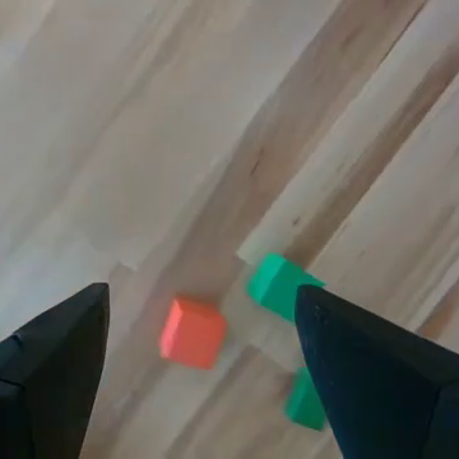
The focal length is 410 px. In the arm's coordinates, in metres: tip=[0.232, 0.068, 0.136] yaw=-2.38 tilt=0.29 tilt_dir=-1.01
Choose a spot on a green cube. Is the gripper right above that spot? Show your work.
Green cube: at (281, 276)
Spot straight below the gripper: (175, 247)
Error right in the image ≈ 0.059 m
Error up in the image ≈ -0.015 m
Image right, in the arm's axes = (cos(yaw), sin(yaw)) = (cos(-2.38), sin(-2.38)) = (-0.724, -0.690)
Image up, in the arm's axes = (-sin(yaw), cos(yaw)) = (0.690, -0.724)
Move = error right · image right + error up · image up = 0.059 · (-0.724, -0.690) + (-0.015) · (0.690, -0.724) = (-0.053, -0.030) m
Goal = tip + move = (0.232, 0.068) + (-0.053, -0.030) = (0.179, 0.038) m
Length of the move = √((-0.053)² + (-0.030)²) = 0.061 m
Lined up (within 0.02 m)? 0.061 ≥ 0.02, so no
